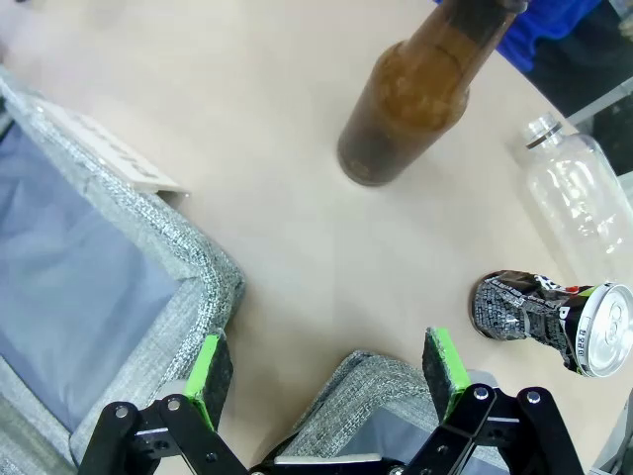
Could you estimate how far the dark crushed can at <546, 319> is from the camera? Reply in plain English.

Around 18.6 centimeters.

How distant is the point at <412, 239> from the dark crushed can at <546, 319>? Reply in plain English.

12.0 centimeters or so.

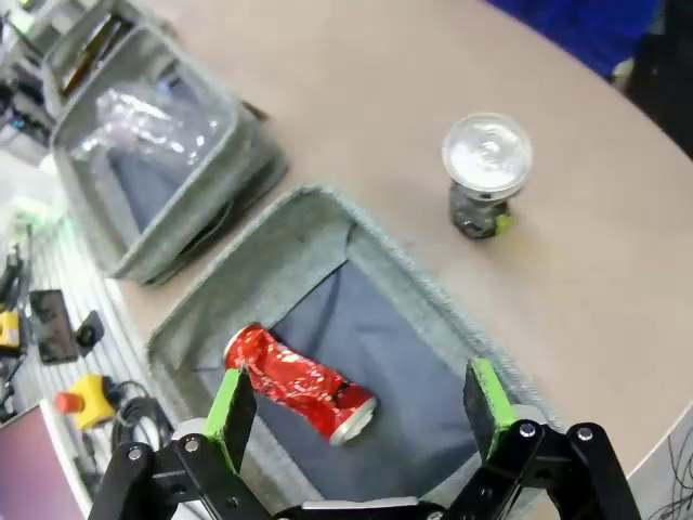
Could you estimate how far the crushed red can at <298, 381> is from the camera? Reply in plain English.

Around 29.8 centimeters.

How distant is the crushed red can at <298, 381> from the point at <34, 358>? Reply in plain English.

72.4 centimeters or so.

